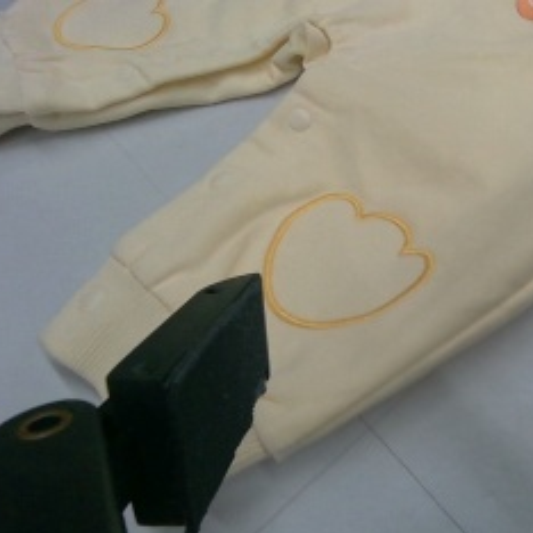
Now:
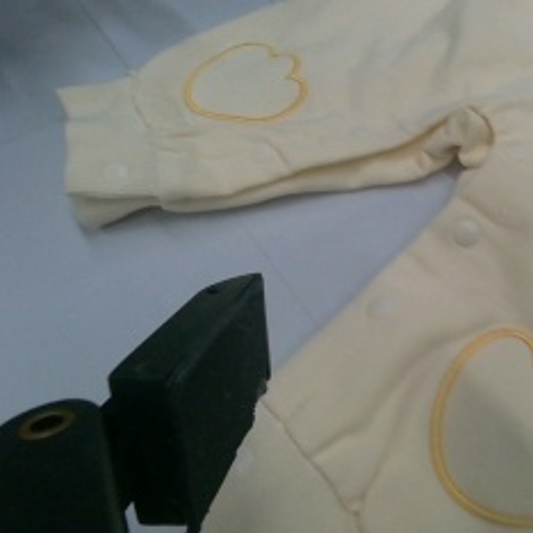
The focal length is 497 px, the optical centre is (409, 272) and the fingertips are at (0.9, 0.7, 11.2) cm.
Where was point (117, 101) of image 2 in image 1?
out of view
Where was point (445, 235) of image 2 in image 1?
[281, 123]
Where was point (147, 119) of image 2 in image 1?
[15, 49]
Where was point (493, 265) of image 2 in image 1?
[323, 144]
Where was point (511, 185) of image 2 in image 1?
[342, 80]
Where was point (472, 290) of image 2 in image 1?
[304, 164]
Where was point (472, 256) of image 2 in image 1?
[305, 137]
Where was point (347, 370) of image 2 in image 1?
[189, 227]
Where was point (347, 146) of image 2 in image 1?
[203, 62]
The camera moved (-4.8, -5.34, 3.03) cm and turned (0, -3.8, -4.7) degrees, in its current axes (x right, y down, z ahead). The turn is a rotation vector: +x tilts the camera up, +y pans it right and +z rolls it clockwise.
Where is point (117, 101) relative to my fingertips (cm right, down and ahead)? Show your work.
Same point in image 1: out of view, so can't triangulate
Depth ≈ 22.6 cm
Right of the camera ≈ -13.4 cm
Down from the camera ≈ -7.9 cm
From the fingertips = (right, down, depth) - fingertips = (-13.4, -7.9, 22.6) - (0.9, 0.7, 11.2) = (-14.3, -8.6, 11.4) cm
Would closing now pinch that exact spot? no
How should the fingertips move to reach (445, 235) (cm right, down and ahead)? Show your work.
Same point in image 1: (281, 123)
Lens distortion: small
Corrected for the turn = (281, 123) rotated by (0, 3.8, 4.7) degrees = (328, 117)
Disparity in y = 117 - 235 = -118 px
Pixels from centre = 117 - 272 = -155 px
Depth = (focal length * move down - pixels from centre * move ahead) / disparity = (497 * (-5.34) - (-155) * 3.03) / (-118) = (-2653.98 - (-469.65)) / (-118) = -2184.33 / (-118) = 18.5 cm
Right of the camera = (x - centre x) * depth / focal length = (445 - 409) * 18.5 / 497 = 1.3 cm
Down from the camera = (y - centre y) * depth / focal length = (235 - 272) * 18.5 / 497 = -1.4 cm
From the fingertips = (right, down, depth) - fingertips = (1.3, -1.4, 18.5) - (0.9, 0.7, 11.2) = (0.4, -2.1, 7.3) cm
Would closing now pinch that exact spot? no
